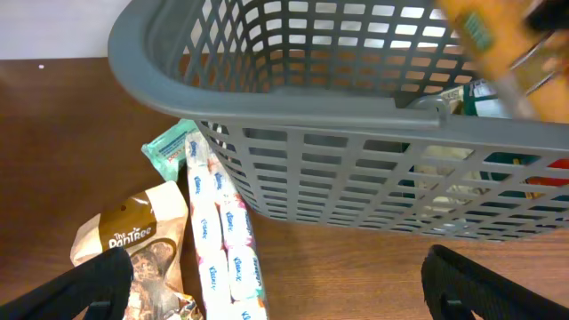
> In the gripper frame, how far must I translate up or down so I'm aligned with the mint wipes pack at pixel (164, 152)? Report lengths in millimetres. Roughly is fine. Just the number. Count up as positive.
-97
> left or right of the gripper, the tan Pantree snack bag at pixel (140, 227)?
left
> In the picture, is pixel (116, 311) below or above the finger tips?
below
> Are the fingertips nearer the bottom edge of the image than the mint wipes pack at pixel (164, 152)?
yes
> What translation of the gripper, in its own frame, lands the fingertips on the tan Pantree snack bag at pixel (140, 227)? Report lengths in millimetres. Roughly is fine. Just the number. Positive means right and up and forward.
-179, -158, 213
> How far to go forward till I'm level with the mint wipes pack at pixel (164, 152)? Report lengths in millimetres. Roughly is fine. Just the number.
302
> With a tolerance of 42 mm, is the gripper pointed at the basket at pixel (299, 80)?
yes
